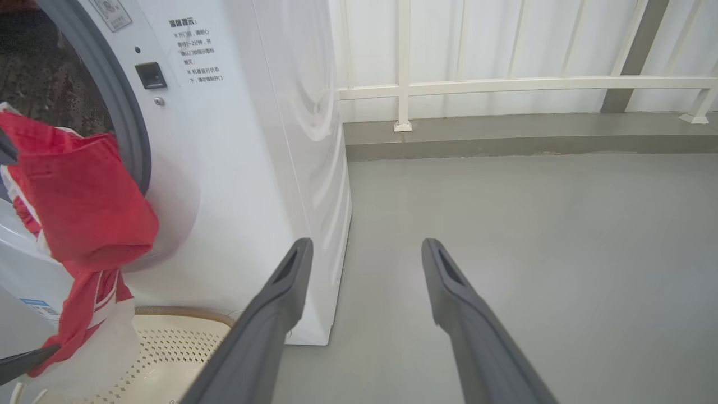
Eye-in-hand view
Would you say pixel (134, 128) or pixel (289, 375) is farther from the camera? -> pixel (289, 375)
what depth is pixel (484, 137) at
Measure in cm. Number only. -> 104
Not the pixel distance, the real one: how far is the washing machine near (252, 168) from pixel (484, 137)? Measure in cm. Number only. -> 100
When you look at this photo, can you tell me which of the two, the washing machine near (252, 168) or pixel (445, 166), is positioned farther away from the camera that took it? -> pixel (445, 166)
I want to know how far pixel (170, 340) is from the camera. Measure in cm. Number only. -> 48
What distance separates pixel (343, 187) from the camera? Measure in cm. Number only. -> 67
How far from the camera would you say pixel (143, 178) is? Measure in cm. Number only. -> 32
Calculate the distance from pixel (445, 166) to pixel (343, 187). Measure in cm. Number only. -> 54
